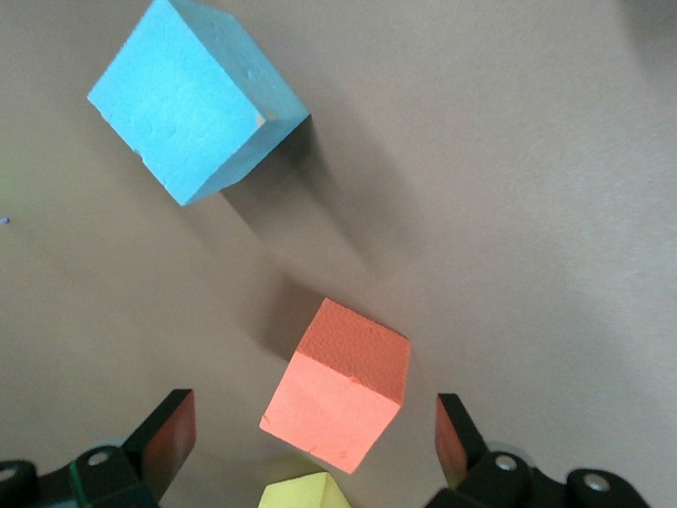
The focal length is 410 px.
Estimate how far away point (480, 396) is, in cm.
25.7
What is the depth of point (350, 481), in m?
0.312
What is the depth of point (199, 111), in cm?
16.8
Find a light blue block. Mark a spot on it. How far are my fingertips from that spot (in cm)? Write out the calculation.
Where the fingertips would meet: at (316, 413), depth ≈ 16.4 cm
Light blue block: at (196, 101), depth ≈ 16.6 cm
Forward = object depth - fingertip depth = 16.6 - 16.4 = 0.2 cm
Right of the fingertips ≈ -4.9 cm
Down from the fingertips ≈ -12.6 cm
Distance = √(forward² + right² + down²) = √(0.2² + (-4.9)² + (-12.6)²) = 13.5 cm
